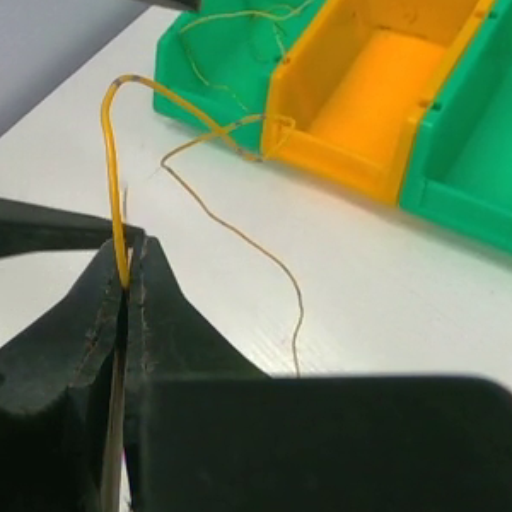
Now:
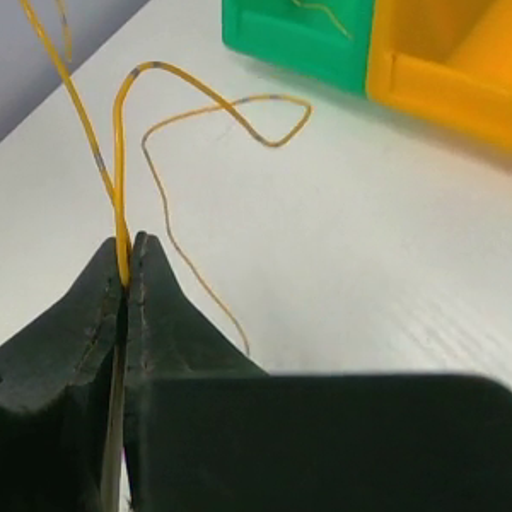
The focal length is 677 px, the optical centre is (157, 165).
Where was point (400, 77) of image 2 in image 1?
[282, 140]
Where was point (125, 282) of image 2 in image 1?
on the gripper
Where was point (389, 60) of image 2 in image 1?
[276, 129]
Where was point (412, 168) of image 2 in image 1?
[288, 198]
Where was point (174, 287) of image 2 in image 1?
on the gripper
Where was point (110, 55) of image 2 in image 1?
[49, 110]
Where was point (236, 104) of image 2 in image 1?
[160, 153]
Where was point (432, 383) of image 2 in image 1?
on the gripper
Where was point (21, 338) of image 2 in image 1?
on the gripper
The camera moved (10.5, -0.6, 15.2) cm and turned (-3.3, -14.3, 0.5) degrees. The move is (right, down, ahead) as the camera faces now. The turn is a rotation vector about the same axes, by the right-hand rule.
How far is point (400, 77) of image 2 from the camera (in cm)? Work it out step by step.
In image 1: (282, 140)
Lens distortion: small
Corrected for the turn = (282, 140) rotated by (3.3, 14.3, -0.5) degrees = (470, 95)
Disparity in x = 470 - 400 = 70 px
Pixels from centre = 470 - 157 = 313 px
Depth = (focal length * move right - pixels from centre * move ahead) / disparity = (677 * 10.5 - 313 * 15.2) / 70 = (7108.5 - 4757.6) / 70 = 2350.9 / 70 = 33.6 cm
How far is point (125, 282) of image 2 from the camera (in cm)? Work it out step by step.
In image 1: it moves with the camera, so can't triangulate
Estimated depth ~ 11.3 cm
